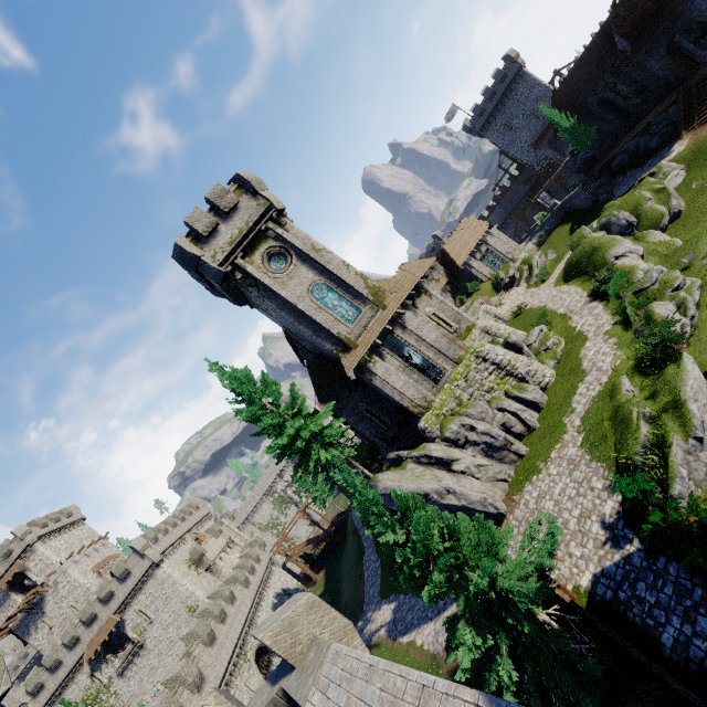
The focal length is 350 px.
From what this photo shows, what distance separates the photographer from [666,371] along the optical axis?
14.9 meters

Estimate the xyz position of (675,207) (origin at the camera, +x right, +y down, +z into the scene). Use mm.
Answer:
(23528, -10694, 25828)

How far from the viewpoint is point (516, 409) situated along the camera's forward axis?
845 inches

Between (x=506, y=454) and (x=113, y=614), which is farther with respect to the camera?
(x=113, y=614)

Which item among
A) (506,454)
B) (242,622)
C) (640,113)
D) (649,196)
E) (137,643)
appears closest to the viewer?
(506,454)

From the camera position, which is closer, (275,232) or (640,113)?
(275,232)

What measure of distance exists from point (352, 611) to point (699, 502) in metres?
32.7

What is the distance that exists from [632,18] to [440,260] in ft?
88.2

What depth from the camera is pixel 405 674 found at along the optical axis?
13.7 ft

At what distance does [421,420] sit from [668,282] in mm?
15637

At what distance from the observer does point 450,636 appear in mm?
12102

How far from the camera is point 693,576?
10.8 m

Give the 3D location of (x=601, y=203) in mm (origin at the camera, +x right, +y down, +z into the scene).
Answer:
(26506, -15998, 37781)

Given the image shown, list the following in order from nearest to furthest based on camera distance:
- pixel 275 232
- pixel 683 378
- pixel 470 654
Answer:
pixel 470 654
pixel 683 378
pixel 275 232

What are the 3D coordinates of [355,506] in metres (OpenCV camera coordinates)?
(0.06, 5.11, 11.80)

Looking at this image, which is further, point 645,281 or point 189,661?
point 189,661

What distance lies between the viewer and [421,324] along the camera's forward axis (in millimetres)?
24109

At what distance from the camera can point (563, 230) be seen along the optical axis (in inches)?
1668

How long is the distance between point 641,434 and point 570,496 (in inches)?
163

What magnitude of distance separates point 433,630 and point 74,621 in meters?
53.8

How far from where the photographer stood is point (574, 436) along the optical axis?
17500 mm

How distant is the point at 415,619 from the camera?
81.6 ft

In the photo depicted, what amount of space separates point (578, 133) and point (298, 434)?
155 feet
